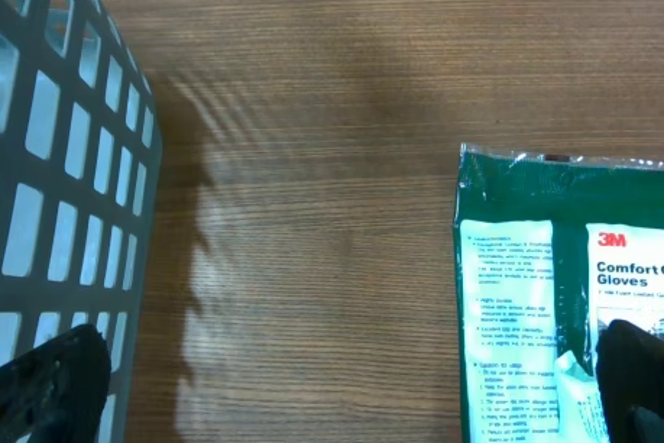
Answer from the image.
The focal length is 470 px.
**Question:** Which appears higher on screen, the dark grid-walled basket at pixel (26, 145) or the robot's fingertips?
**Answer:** the dark grid-walled basket at pixel (26, 145)

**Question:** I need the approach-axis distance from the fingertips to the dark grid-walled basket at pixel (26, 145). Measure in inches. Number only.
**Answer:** 2.5

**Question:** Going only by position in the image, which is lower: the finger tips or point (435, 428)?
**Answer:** point (435, 428)

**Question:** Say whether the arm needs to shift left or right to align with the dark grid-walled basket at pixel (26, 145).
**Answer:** left

